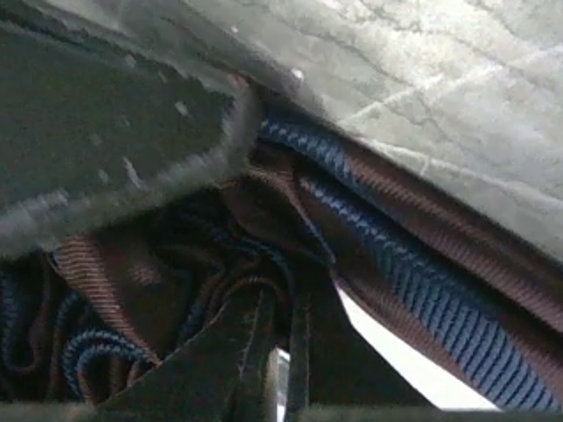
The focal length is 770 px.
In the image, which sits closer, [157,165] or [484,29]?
[484,29]

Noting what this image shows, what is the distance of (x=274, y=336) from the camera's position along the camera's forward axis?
102 millimetres

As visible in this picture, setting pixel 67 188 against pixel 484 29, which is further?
pixel 67 188

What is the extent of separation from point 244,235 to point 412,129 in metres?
0.05

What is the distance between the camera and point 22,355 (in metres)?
0.17

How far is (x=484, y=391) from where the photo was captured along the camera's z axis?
4.79 inches

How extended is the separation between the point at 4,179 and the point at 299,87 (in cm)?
3.9

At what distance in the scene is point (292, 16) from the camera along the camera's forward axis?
0.09 m

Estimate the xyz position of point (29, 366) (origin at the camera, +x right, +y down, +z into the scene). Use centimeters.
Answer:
(-5.3, 3.3, 16.7)

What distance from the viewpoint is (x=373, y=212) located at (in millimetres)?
115

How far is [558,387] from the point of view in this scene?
0.11m

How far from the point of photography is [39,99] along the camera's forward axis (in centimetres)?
9.6

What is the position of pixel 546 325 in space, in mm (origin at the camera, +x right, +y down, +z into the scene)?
(37, 16, 106)

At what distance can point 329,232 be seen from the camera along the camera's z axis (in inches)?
4.86

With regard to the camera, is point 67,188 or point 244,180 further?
point 244,180

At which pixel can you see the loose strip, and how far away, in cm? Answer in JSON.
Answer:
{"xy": [480, 288], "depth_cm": 10.9}

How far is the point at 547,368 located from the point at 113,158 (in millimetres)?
65

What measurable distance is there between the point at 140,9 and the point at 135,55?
0.02 metres
